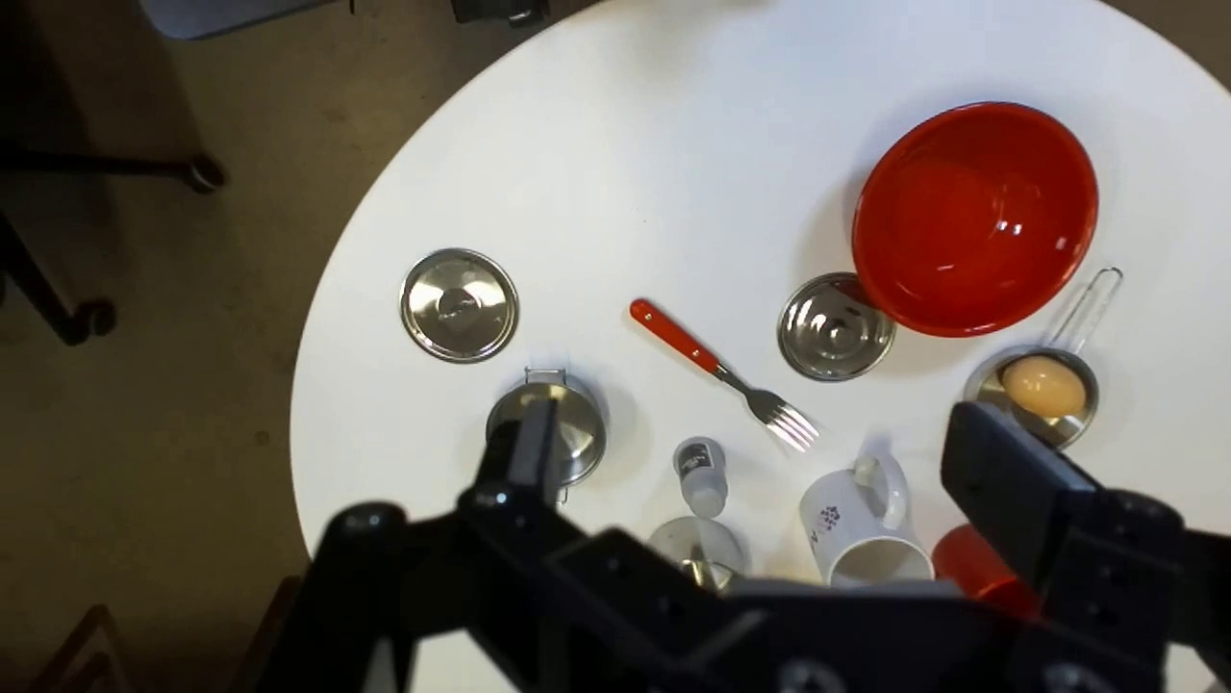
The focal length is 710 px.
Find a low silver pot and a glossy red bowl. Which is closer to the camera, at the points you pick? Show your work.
Low silver pot: at (582, 430), depth ≈ 59.4 cm
Glossy red bowl: at (976, 221), depth ≈ 53.8 cm
Depths: 53.8 < 59.4
Closer to the camera: glossy red bowl
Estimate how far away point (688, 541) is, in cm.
62.8
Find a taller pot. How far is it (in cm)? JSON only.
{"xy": [695, 542], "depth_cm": 62.2}
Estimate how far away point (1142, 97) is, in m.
0.506
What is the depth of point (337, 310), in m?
0.603
